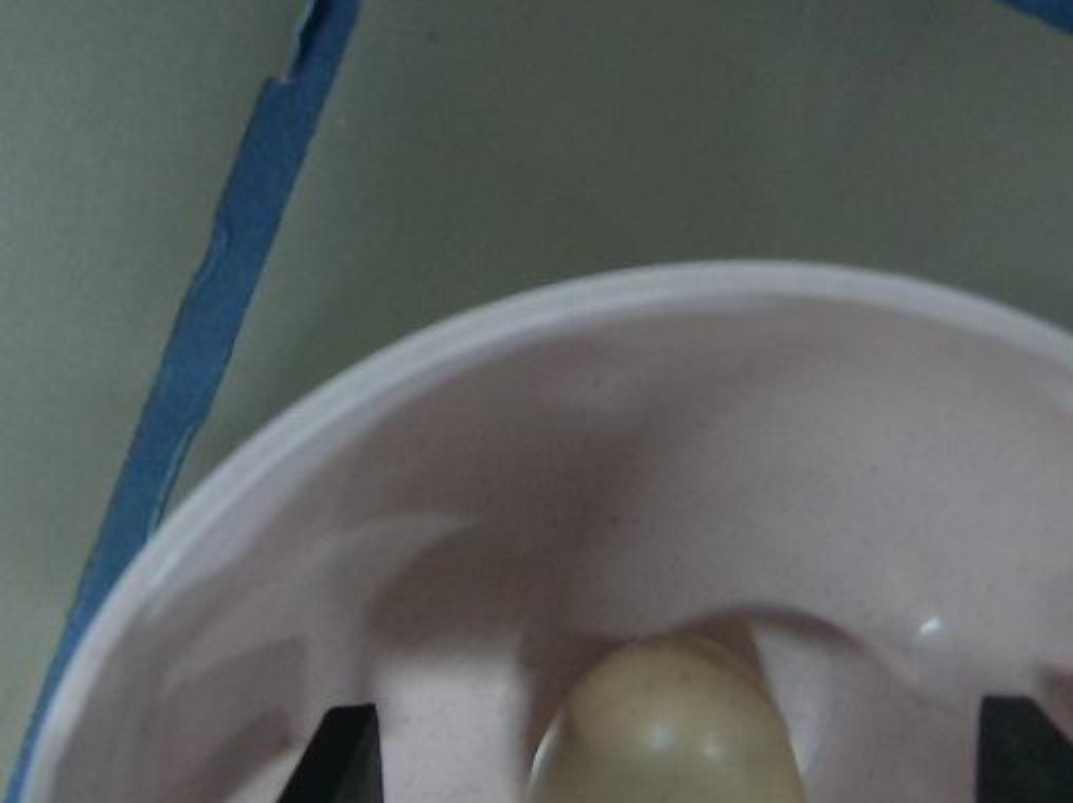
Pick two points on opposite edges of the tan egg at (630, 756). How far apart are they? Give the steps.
Physical size ≈ 3.9 cm
Edge pixels: (536, 756), (793, 756)
Size in the image = 793 - 536 = 257 px
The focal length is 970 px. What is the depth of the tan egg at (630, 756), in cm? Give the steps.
Distance from the camera = focal length * physical size / size in the image = 970 * 3.9 / 257 = 14.7 cm
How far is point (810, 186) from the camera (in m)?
0.163
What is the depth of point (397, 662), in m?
0.163
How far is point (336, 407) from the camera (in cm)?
16.0
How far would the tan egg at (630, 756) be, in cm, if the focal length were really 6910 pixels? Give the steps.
Distance from the camera = focal length * physical size / size in the image = 6910 * 3.9 / 257 = 104.9 cm
